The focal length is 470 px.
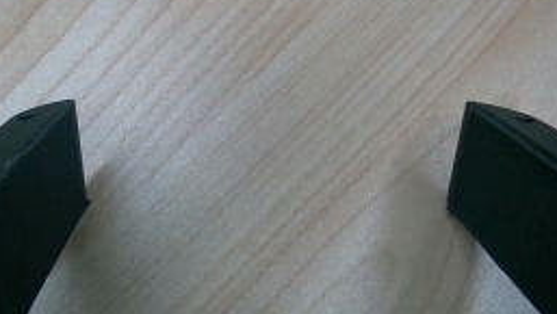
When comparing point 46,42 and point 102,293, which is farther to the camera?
point 46,42

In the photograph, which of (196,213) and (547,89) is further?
(547,89)

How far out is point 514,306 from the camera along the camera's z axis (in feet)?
0.330

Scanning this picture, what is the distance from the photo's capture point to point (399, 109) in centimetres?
11.5

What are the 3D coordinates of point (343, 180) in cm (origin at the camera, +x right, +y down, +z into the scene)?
(1.4, 0.5, 10.7)

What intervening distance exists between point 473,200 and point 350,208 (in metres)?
0.025

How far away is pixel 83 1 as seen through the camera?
0.119 meters

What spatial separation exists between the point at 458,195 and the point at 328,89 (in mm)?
37

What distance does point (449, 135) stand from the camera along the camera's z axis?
0.114 m

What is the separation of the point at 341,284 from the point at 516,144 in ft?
0.141

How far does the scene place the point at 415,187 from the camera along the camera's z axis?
108 millimetres

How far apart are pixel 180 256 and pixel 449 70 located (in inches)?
3.12

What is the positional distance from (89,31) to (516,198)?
101 millimetres

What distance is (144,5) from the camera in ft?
0.394

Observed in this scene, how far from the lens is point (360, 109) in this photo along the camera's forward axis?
0.375 feet

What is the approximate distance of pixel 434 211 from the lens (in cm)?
10.6

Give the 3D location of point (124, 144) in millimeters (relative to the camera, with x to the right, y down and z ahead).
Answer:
(-35, -3, 105)

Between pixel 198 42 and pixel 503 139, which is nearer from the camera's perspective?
pixel 503 139

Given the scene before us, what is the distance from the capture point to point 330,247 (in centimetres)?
10.1

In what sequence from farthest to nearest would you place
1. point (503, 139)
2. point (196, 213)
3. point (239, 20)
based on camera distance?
point (239, 20), point (196, 213), point (503, 139)

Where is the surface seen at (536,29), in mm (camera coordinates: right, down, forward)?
(67, -34, 128)

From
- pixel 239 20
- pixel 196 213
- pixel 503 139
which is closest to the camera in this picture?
pixel 503 139
